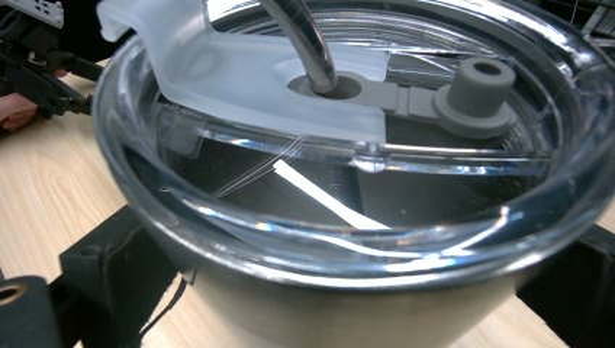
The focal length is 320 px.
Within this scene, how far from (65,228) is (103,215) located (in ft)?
0.108

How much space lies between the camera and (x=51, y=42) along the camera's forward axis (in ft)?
1.083

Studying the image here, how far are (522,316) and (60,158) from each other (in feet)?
1.576

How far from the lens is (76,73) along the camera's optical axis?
0.413m

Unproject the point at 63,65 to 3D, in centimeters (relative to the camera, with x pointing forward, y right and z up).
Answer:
(39.3, -30.6, 13.7)

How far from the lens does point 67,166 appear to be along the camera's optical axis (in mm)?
343

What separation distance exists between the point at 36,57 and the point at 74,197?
0.160 m

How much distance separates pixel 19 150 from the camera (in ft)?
1.165

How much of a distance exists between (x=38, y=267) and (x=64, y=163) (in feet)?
0.411

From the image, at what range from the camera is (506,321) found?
256 mm

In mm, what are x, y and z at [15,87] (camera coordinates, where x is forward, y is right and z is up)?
(322, -299, 90)

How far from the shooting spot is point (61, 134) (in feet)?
1.228

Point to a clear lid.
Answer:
(348,145)

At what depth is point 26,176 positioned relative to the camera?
1.087 feet

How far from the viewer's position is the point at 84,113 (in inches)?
14.24
